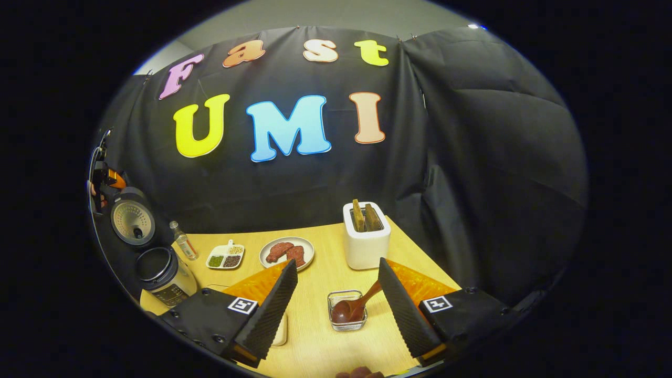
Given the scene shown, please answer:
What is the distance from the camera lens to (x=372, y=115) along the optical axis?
0.791 m

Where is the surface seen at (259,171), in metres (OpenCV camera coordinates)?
(-0.351, -0.112, 0.702)

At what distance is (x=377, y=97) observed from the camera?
76.7cm

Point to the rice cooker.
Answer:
(165, 275)

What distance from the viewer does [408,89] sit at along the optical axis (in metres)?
0.779

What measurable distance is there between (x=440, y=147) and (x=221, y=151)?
1135 mm

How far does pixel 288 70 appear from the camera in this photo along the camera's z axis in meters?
0.580

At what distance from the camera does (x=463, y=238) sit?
69.6cm

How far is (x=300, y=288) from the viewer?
0.421 metres

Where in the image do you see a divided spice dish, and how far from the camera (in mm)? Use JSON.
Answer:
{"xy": [226, 255], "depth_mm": 530}

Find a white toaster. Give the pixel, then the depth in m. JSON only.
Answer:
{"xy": [366, 236], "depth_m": 0.439}

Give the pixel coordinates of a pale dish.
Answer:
[282,328]

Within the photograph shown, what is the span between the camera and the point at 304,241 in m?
0.627

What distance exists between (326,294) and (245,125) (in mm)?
793

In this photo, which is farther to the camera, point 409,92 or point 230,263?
point 409,92

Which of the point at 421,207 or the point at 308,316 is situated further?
the point at 421,207

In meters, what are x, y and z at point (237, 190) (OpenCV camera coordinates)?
(-0.468, -0.013, 0.695)

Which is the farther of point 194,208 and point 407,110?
point 407,110

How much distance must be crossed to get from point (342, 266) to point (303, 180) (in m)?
0.469

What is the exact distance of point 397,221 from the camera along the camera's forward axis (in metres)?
1.011

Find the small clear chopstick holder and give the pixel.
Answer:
(344, 293)

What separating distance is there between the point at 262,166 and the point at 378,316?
2.501 feet

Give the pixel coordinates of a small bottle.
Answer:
(184, 242)
